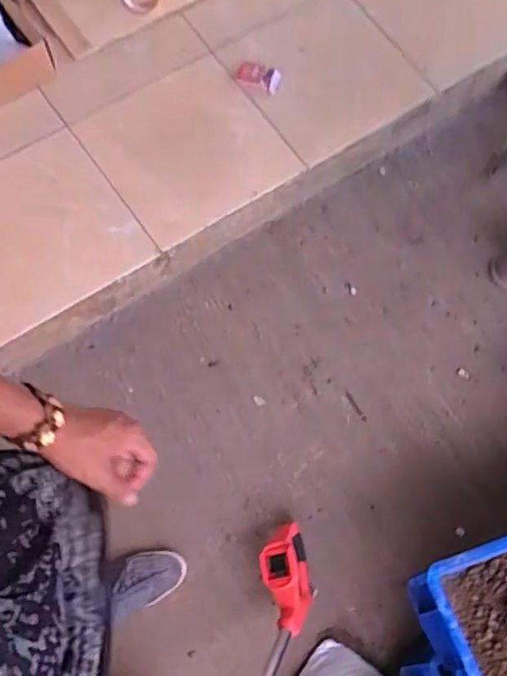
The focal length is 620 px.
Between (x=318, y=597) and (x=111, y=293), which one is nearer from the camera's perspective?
(x=318, y=597)

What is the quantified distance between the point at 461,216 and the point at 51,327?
1059 millimetres

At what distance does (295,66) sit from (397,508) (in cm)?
114.1

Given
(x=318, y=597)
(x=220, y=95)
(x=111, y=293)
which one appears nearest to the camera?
(x=318, y=597)

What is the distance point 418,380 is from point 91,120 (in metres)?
0.98

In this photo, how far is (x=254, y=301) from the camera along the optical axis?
1.55m

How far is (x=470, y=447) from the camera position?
1.40 m

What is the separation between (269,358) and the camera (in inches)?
58.40

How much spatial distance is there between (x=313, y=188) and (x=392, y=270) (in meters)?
0.28

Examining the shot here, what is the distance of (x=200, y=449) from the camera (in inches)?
54.66

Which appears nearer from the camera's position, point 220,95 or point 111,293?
point 111,293

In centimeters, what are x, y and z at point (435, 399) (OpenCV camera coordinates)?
(44.0, 15.0, 146.4)

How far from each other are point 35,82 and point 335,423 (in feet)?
3.45

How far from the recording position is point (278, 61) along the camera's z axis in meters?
1.75

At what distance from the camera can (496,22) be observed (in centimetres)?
180.5

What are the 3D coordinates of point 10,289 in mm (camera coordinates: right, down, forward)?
(-546, -94, 1521)

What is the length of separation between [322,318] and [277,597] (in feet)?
2.24

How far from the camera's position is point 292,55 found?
5.745 feet

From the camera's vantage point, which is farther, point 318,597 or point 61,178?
point 61,178

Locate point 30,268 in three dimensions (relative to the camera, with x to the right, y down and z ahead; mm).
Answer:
(-501, -143, 1529)

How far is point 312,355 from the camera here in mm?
1493

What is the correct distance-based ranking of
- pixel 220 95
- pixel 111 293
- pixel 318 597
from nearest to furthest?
pixel 318 597
pixel 111 293
pixel 220 95

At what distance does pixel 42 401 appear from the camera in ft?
1.76
